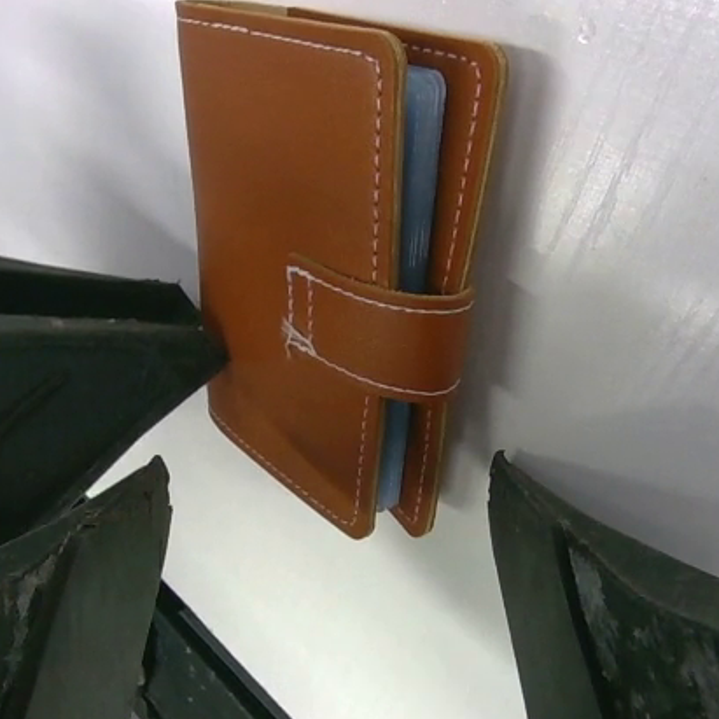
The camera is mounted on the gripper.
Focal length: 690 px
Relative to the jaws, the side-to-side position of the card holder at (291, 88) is 0.5 cm left.
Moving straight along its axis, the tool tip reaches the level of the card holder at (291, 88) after 3.7 cm.
